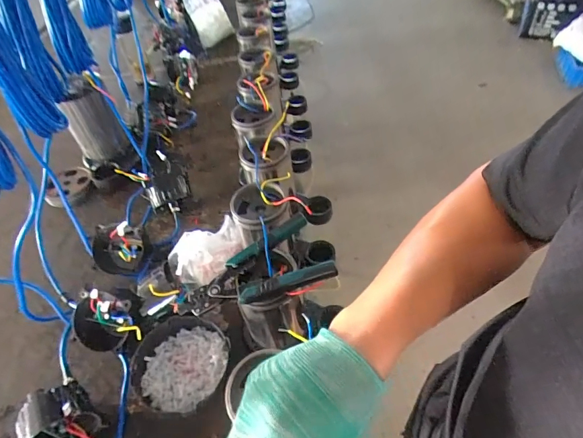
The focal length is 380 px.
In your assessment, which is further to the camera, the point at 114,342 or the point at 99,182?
the point at 99,182

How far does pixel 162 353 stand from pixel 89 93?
0.557m

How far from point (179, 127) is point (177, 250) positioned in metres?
0.522

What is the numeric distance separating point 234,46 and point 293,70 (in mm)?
242

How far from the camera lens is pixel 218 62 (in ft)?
4.365

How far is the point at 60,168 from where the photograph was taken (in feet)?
3.043

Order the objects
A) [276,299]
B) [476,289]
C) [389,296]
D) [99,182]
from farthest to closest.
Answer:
[99,182], [276,299], [476,289], [389,296]

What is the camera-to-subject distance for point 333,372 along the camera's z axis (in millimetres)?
271

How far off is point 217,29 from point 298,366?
4.171 feet

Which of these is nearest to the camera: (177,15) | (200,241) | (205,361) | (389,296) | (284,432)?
(284,432)

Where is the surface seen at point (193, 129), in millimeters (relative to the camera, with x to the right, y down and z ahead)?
(-273, -248, 1052)

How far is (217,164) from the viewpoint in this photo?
0.947 metres

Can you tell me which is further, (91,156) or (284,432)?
(91,156)

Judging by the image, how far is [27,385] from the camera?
61.3 cm

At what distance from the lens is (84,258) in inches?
29.50

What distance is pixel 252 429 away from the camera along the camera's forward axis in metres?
0.258

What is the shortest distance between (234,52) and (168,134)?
16.79 inches

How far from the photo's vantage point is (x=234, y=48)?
1.279 metres

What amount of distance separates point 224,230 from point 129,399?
0.314m

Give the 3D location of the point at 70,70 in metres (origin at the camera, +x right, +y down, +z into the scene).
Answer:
(-0.421, -0.281, 0.722)

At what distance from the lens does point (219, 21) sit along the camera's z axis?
124.7 cm

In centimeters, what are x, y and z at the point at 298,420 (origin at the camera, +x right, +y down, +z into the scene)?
(0.5, 13.2, 24.9)

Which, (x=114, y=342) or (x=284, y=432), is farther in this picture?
(x=114, y=342)
